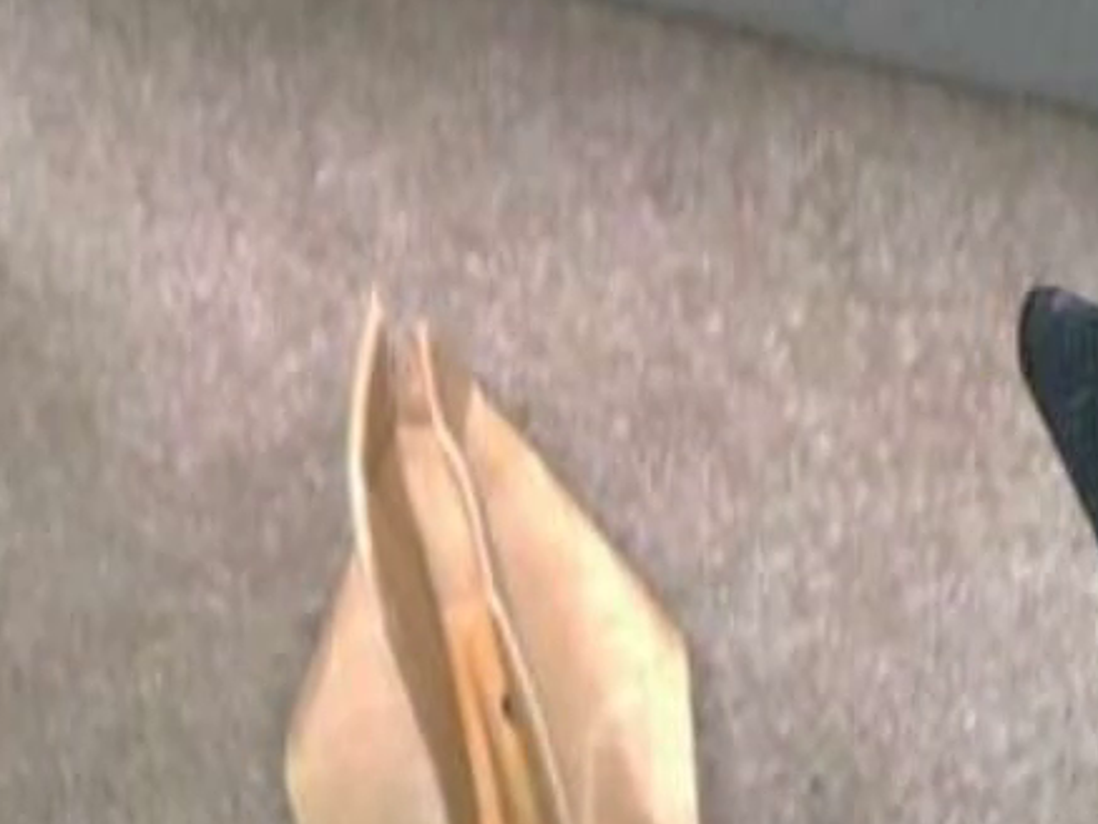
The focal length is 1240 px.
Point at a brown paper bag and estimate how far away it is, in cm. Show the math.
Pixel: (493, 785)
Edge pixels: (290, 740), (686, 691)
Size in the image = sqrt((686 - 290)^2 + (740 - 691)^2) = 399 px
Physical size ≈ 9.9 cm
Distance = focal length * physical size / size in the image = 1240 * 9.9 / 399 = 30.8 cm
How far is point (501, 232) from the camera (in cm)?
33.8
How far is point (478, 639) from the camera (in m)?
0.310
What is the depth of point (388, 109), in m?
0.348
